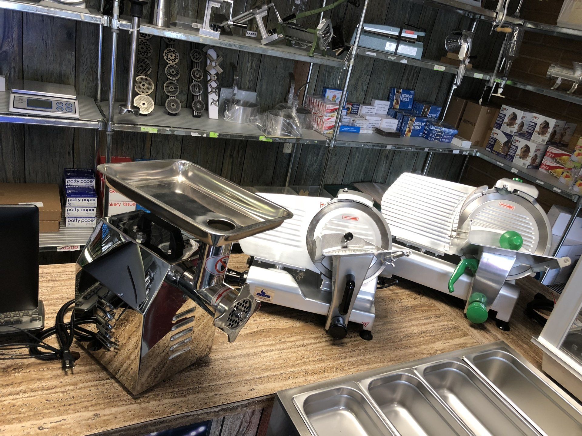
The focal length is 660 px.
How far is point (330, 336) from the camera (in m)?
1.715
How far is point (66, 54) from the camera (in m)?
2.451
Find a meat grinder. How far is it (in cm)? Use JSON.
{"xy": [166, 269], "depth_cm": 137.8}
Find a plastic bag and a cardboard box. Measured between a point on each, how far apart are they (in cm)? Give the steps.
Plastic bag: pixel (279, 122), depth ~ 265.4 cm
Cardboard box: pixel (476, 123), depth ~ 317.8 cm
Gap across the image ~ 94.1 cm
Depth gap = 317.8 - 265.4 = 52.4 cm
Straight-line distance = sqrt(gap across the image**2 + depth gap**2) = sqrt(94.1**2 + 52.4**2) = 107.7 cm
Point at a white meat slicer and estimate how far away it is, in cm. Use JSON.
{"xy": [469, 239], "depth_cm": 183.5}
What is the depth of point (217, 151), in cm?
289.8
